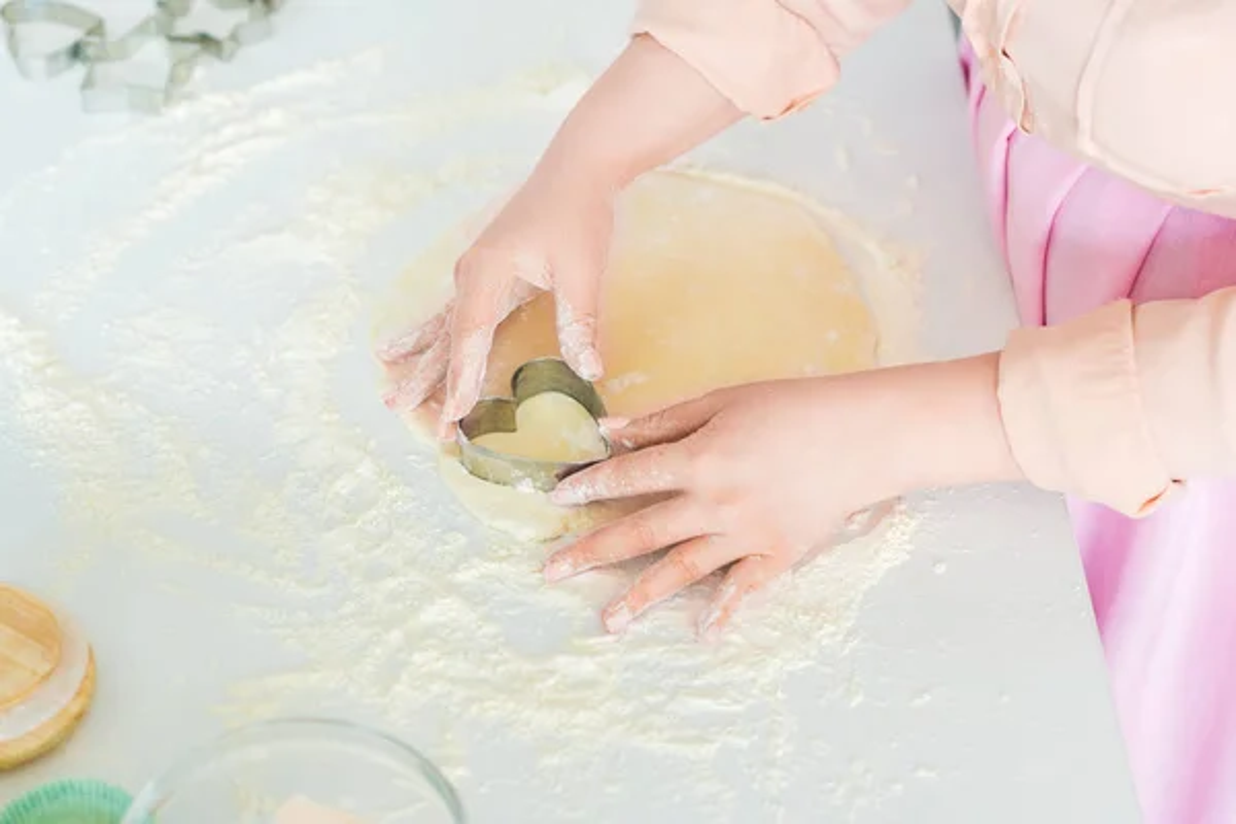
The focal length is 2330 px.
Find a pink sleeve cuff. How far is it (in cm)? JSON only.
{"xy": [1082, 413], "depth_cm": 100.0}
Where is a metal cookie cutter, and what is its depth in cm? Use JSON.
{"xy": [507, 423], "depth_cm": 109.4}
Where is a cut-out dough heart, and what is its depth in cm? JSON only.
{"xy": [534, 429], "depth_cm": 108.7}
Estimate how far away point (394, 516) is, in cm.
105.5
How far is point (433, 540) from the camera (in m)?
1.044
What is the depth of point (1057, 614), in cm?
100.8
